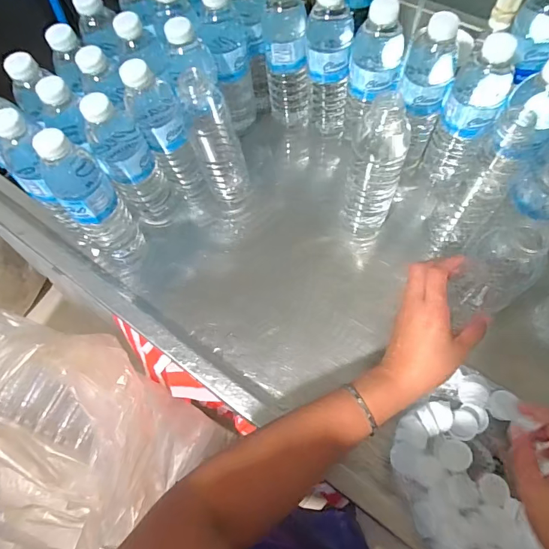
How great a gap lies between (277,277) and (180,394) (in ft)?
1.500

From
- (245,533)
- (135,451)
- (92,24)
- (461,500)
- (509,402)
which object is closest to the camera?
(245,533)

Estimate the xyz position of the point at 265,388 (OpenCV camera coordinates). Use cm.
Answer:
(-1.1, 13.7, 48.5)

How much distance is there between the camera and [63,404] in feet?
3.625

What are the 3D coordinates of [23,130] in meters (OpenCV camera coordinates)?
(-0.275, -0.157, 0.444)

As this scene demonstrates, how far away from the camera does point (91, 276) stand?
619 mm

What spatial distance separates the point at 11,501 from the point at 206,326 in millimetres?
889

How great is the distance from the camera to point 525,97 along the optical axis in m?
0.448

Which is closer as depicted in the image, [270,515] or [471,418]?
[270,515]

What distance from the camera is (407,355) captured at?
391 millimetres

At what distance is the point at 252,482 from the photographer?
0.329 m

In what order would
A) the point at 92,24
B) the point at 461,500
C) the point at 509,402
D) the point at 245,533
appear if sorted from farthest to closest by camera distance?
the point at 92,24, the point at 509,402, the point at 461,500, the point at 245,533

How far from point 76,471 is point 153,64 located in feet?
3.006

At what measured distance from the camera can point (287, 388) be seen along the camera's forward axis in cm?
48.7

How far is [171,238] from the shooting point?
24.05 inches

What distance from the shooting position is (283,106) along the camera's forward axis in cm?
63.2

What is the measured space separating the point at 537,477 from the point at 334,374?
22.4 cm

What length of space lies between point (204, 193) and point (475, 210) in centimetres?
38.0

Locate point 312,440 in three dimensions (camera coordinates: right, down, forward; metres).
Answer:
(0.034, 0.148, 0.360)

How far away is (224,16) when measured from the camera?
512 mm

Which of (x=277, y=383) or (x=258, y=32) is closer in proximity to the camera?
(x=277, y=383)

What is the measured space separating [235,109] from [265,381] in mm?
389

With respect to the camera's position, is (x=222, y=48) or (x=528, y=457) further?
(x=222, y=48)
